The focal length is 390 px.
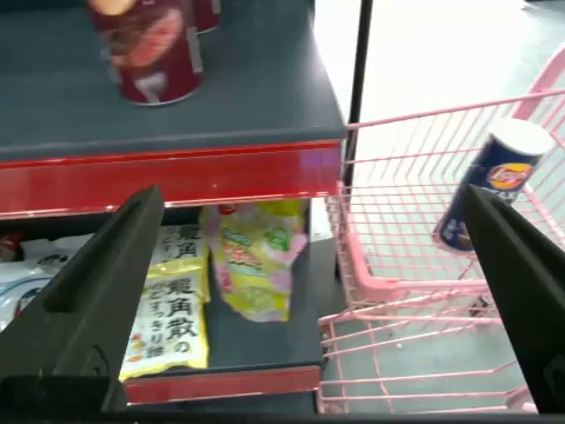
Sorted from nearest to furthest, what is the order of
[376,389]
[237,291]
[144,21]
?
[144,21] < [237,291] < [376,389]

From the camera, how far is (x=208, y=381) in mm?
540

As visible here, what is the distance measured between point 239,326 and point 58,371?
1.760 feet

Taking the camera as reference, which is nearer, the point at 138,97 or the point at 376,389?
the point at 138,97

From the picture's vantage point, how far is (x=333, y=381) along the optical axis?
0.894 meters

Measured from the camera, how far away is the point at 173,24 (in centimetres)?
24.6

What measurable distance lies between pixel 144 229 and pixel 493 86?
2.430 meters

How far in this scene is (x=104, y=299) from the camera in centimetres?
8.5

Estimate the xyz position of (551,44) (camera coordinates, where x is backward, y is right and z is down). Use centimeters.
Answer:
(-242.0, 169.3, -105.7)

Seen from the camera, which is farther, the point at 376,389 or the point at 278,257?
the point at 376,389

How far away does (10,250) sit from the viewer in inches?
26.11

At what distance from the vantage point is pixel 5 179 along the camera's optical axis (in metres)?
0.245

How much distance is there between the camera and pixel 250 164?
24.8cm

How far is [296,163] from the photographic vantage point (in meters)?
0.251

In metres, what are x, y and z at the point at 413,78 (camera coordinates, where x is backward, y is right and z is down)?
(-2.192, 0.746, -0.761)

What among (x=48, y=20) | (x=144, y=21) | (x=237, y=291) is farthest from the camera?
(x=237, y=291)

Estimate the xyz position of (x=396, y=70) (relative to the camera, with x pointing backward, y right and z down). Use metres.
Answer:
(-2.259, 0.666, -0.833)

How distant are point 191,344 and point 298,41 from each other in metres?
0.417

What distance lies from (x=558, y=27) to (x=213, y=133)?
3.212 metres

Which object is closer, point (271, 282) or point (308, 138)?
point (308, 138)

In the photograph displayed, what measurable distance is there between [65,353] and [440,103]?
2208 millimetres

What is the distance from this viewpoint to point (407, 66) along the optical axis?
2.287m

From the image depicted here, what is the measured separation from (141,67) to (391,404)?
2.926 feet
